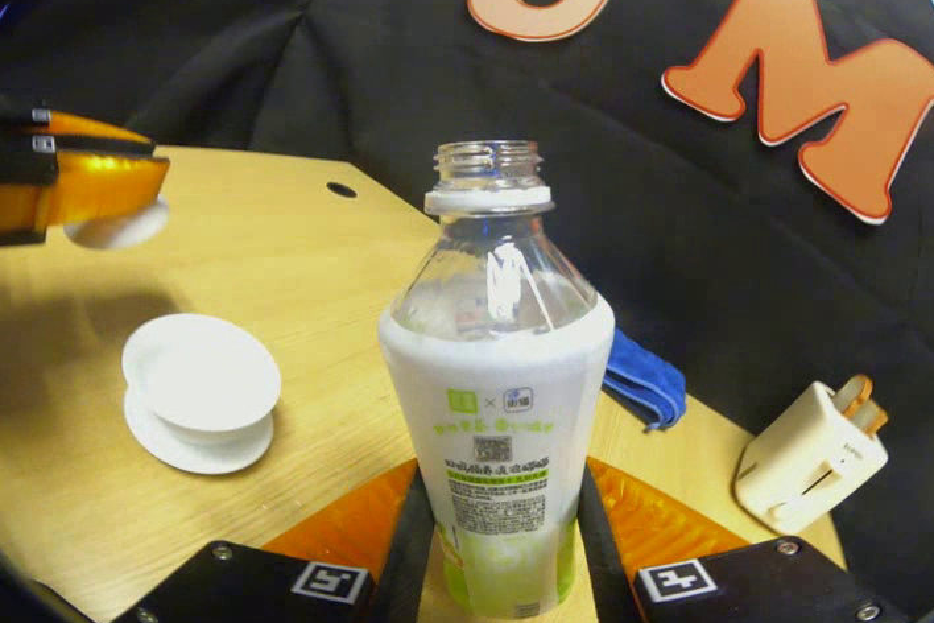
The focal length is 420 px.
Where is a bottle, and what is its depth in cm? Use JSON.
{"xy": [499, 322], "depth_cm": 8.1}
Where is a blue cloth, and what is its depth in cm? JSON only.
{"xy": [645, 382], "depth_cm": 44.1}
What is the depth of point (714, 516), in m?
0.31
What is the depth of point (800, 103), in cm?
37.0
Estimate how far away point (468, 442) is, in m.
0.09
